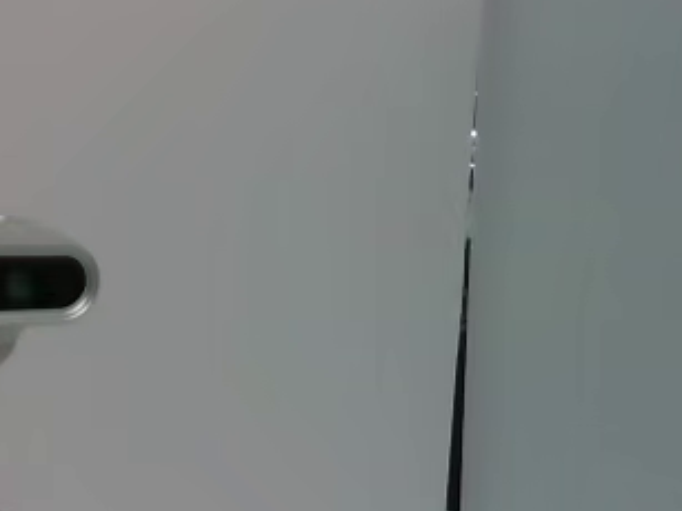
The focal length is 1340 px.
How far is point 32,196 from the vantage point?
851 mm

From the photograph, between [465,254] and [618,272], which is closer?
[618,272]

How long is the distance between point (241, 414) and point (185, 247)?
116 mm

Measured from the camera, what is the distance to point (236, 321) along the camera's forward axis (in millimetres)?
903

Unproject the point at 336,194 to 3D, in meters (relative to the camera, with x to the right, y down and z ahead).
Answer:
(-0.003, -0.042, 0.939)

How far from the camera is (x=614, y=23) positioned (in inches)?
34.82

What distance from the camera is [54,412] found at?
0.85 m

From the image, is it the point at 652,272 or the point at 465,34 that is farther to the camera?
the point at 465,34

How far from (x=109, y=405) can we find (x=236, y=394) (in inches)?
3.27

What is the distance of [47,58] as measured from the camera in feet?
2.82

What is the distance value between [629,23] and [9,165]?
40.0 centimetres

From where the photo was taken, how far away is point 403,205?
962mm

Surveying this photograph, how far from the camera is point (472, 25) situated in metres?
0.99

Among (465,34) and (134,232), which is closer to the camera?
(134,232)

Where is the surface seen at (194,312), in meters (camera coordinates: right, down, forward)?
(-0.094, 0.037, 0.890)

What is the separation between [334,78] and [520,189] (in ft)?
0.50

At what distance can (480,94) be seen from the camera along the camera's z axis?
99.8 cm

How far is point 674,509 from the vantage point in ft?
2.62

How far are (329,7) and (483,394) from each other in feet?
0.96

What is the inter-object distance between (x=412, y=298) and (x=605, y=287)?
6.09 inches

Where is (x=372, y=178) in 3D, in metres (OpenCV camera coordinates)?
(0.022, -0.054, 0.951)
